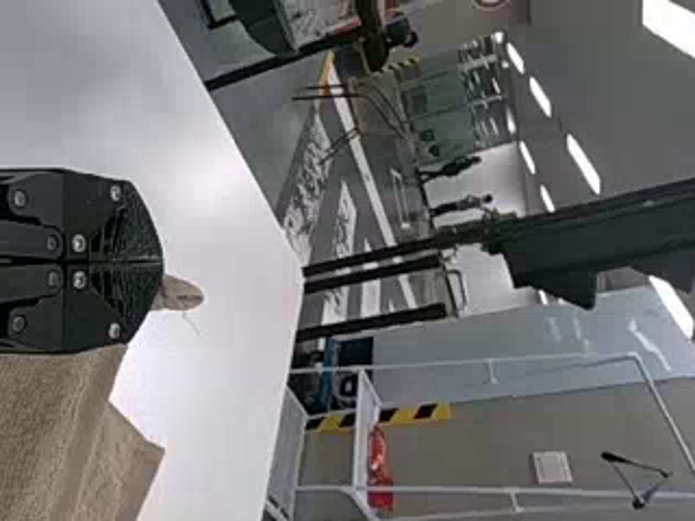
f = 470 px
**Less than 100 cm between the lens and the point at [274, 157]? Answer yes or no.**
No

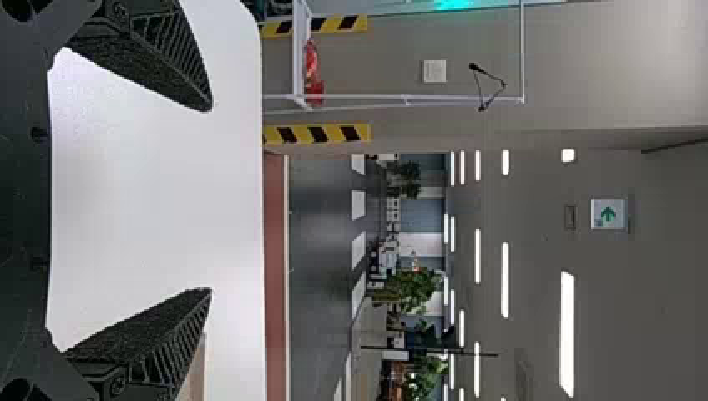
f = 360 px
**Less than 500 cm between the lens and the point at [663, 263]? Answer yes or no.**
Yes

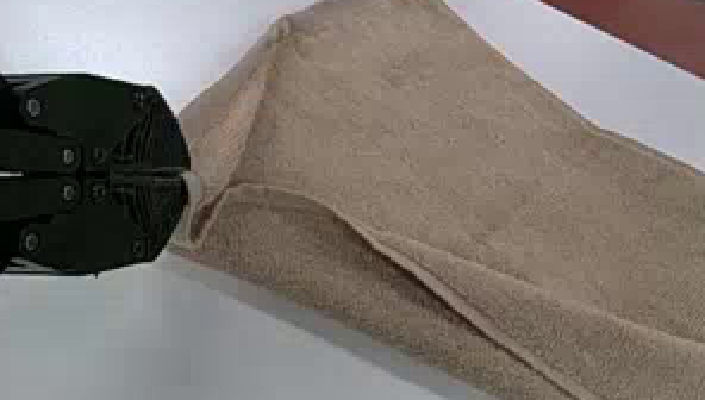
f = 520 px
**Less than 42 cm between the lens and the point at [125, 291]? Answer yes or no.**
Yes

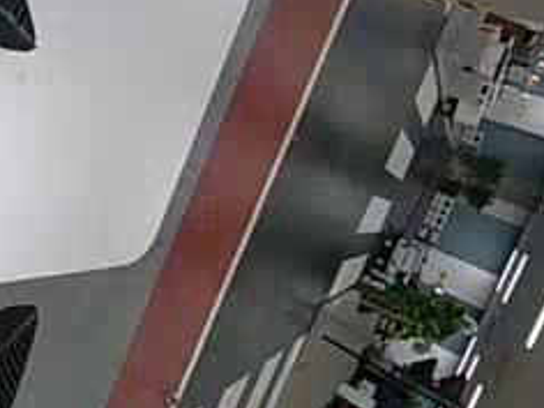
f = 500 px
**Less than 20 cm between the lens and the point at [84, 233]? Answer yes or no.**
No

